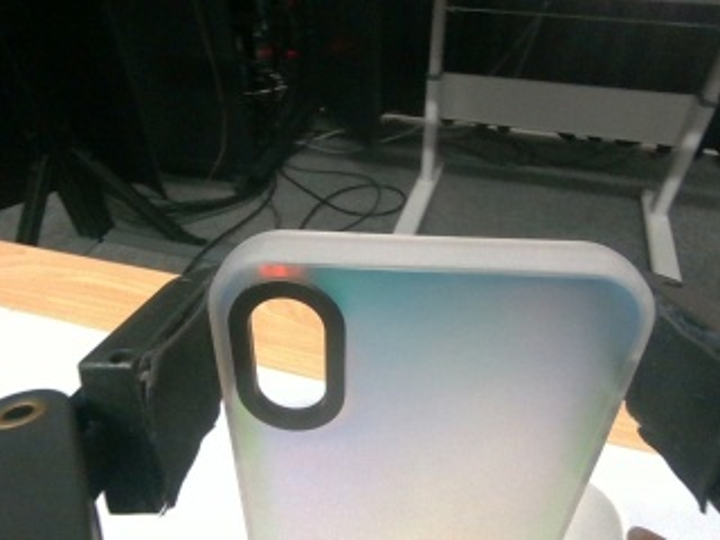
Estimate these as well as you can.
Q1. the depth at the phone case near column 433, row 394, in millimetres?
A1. 78

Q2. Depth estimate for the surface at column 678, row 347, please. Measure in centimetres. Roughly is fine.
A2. 7

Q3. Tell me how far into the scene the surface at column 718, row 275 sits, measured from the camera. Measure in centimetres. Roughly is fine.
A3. 138

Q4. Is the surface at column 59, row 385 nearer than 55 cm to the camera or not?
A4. yes

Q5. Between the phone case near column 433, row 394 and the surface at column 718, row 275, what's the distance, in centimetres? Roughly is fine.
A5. 165

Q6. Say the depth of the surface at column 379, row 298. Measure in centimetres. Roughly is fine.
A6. 7

